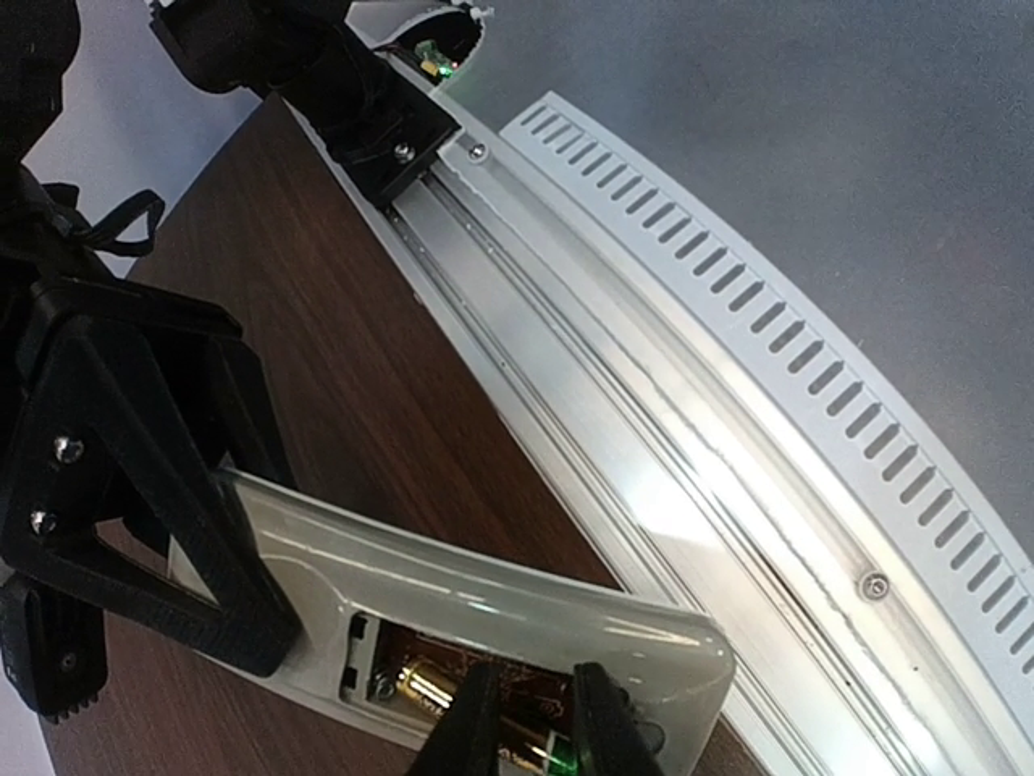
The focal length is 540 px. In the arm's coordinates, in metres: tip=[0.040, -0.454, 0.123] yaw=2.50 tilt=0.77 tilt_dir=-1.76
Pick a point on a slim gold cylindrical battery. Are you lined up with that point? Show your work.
Slim gold cylindrical battery: at (533, 747)
Spot straight below the gripper: (542, 682)
Offset right in the image: about 0.000 m
Offset up in the image: about -0.013 m
Image right, in the arm's axes = (cos(yaw), sin(yaw)) = (cos(2.50), sin(2.50)) = (-0.801, 0.598)
Image up, in the arm's axes = (-sin(yaw), cos(yaw)) = (-0.598, -0.801)
Move = offset right * image right + offset up * image up = 0.000 * (-0.801, 0.598) + (-0.013) * (-0.598, -0.801) = (0.008, 0.010) m
New position = tip + move = (0.040, -0.454) + (0.008, 0.010) = (0.048, -0.444) m
Distance to move = sqrt(0.008^2 + 0.010^2) = 0.013 m
Lined up (within 0.02 m)? 0.013 < 0.02, so yes
